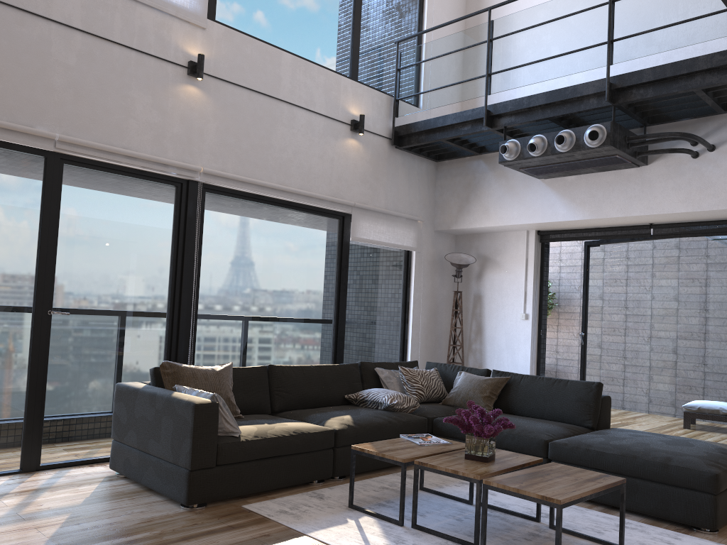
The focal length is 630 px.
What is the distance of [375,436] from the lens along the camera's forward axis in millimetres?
4365

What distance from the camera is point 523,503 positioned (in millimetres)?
3827

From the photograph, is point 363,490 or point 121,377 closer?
point 363,490

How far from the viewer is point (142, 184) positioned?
14.9 ft

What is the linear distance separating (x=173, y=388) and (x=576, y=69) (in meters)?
3.83

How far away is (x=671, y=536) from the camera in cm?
336

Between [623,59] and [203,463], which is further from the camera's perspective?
[623,59]

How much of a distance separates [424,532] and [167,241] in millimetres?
2787

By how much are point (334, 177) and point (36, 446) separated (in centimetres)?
322

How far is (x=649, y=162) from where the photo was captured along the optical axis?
5242 millimetres

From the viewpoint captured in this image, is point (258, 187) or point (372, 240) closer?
point (258, 187)

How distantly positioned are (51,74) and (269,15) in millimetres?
1999

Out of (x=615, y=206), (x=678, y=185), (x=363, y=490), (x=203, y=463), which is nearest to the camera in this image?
(x=203, y=463)

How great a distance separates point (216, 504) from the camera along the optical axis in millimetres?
3509

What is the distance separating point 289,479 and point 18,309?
2.00m

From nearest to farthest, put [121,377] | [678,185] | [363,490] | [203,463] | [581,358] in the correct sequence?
[203,463]
[363,490]
[121,377]
[678,185]
[581,358]

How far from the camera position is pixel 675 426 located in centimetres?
583

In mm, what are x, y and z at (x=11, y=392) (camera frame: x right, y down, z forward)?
(-2188, 687, 3908)

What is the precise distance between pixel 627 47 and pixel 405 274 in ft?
9.66

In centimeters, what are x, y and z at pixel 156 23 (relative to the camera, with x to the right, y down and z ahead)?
(-149, -186, 453)

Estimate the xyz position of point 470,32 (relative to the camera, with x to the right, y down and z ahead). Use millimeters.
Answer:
(971, -2271, 5719)

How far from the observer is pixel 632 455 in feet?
12.3

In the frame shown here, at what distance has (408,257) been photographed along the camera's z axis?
6591mm
